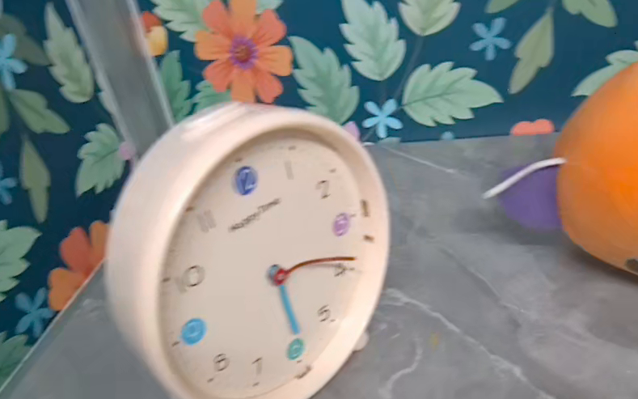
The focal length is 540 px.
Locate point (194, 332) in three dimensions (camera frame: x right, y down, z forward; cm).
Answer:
(-4.9, 5.0, 20.7)

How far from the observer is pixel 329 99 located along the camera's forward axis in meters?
0.503

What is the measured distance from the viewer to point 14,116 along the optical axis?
41.9 cm

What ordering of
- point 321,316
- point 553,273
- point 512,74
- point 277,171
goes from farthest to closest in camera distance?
point 512,74 > point 553,273 > point 321,316 > point 277,171

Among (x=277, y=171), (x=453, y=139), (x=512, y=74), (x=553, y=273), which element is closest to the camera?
(x=277, y=171)

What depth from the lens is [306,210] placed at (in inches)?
9.17

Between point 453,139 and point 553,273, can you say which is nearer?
point 553,273

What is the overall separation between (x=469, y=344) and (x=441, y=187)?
0.148 m

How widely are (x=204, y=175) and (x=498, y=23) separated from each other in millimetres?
332

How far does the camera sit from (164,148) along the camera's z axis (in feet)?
0.668

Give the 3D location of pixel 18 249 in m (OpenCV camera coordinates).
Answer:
(-0.227, 0.038, 0.407)

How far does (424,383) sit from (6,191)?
33.2cm

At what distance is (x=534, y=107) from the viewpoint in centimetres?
46.3

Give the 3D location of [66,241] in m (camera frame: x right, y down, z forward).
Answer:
(-0.212, 0.036, 0.455)

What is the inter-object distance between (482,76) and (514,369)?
27.6 centimetres

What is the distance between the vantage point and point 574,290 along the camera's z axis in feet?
0.918

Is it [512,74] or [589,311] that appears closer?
[589,311]

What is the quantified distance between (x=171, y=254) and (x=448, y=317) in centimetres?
15.4

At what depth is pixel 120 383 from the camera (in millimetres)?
282

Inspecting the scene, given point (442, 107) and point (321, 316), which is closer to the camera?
point (321, 316)

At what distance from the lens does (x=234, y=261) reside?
21.3 cm

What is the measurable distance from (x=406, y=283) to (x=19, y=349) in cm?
29.3

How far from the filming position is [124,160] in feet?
1.760
